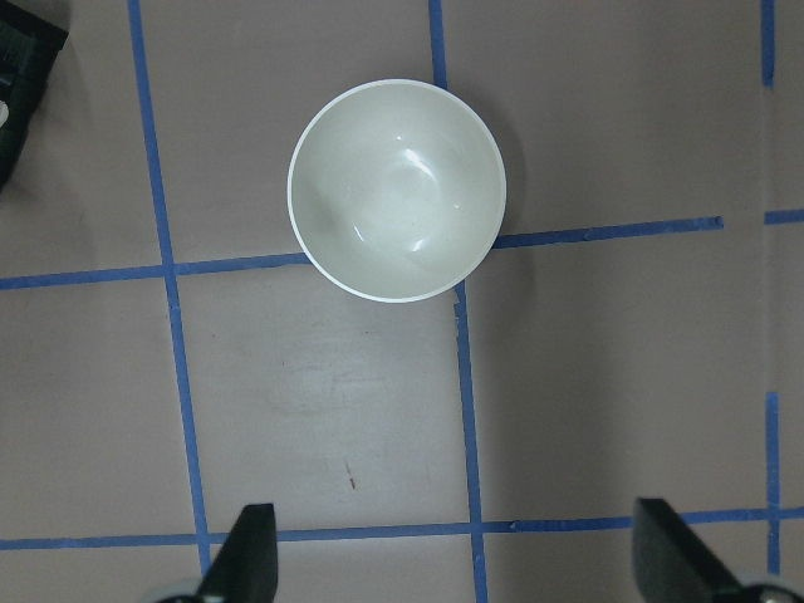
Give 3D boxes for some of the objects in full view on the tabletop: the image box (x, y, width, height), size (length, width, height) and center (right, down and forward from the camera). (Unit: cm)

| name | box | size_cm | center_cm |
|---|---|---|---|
| white bowl | [288, 79, 218, 224] | [14.6, 14.5, 6.6] | [-0.2, -7.8, 43.2] |

